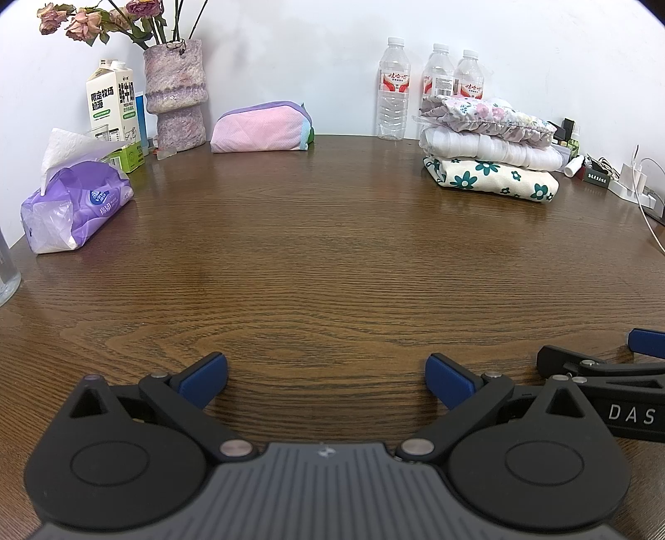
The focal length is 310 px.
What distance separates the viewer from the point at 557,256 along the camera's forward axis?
0.245m

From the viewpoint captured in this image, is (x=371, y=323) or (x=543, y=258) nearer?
(x=371, y=323)

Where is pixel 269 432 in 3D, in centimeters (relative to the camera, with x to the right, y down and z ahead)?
(-2.6, 6.6, 12.5)

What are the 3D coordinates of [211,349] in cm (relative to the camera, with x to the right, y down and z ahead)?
(-6.7, 3.8, 16.6)

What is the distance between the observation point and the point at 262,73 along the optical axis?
0.547 meters

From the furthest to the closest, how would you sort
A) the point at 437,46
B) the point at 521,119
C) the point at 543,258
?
1. the point at 437,46
2. the point at 521,119
3. the point at 543,258

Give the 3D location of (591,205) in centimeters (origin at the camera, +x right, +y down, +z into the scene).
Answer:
(44.6, -13.0, 37.8)

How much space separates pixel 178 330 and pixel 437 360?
14.9 centimetres

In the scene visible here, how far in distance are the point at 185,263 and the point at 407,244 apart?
184mm

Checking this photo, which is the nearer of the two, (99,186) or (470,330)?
(470,330)

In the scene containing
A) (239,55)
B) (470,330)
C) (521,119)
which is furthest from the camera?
(239,55)

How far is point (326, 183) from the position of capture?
1.194ft

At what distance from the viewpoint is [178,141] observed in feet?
1.774

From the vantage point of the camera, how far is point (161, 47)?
0.404m

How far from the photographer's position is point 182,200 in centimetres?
33.8

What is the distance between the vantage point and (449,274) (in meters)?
0.222

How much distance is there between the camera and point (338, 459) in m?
0.057

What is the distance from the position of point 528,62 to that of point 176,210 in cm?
74.1

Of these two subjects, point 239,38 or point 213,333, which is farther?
point 239,38

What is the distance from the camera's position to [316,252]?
0.244 m

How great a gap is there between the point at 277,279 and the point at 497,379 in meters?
0.162

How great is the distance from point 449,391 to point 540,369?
72mm

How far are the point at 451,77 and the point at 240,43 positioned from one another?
44.5cm
